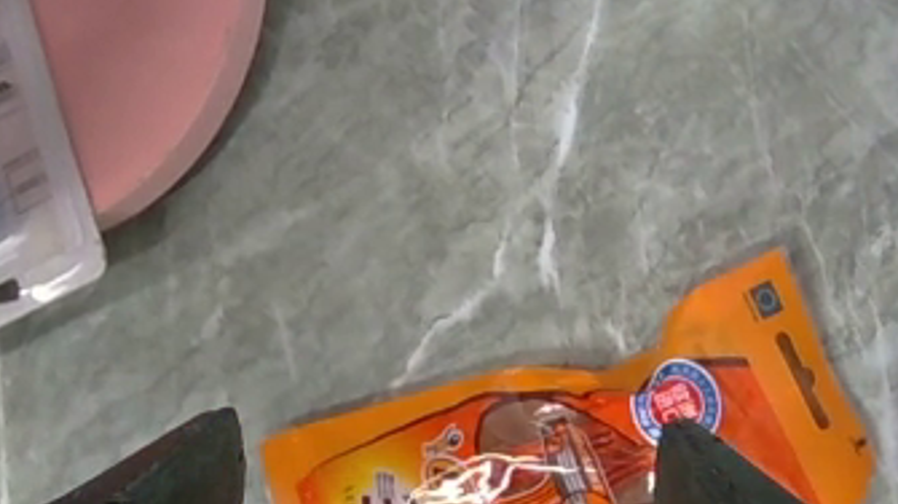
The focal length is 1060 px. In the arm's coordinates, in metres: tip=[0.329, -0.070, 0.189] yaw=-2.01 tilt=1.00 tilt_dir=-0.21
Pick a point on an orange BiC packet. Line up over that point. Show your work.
Orange BiC packet: at (497, 489)
Where the gripper would land: (664, 420)
Error right in the image: about -0.046 m
Error up in the image: about -0.020 m
Image right, in the arm's axes = (cos(yaw), sin(yaw)) = (cos(-2.01), sin(-2.01)) = (-0.425, -0.905)
Image up, in the arm's axes = (-sin(yaw), cos(yaw)) = (0.905, -0.425)
Move = error right * image right + error up * image up = -0.046 * (-0.425, -0.905) + (-0.020) * (0.905, -0.425) = (0.001, 0.050) m
Target = tip + move = (0.329, -0.070) + (0.001, 0.050) = (0.330, -0.020) m
Distance to move = sqrt(0.001^2 + 0.050^2) = 0.050 m
Lined up already (within 0.02 m)? 0.050 >= 0.02, so no
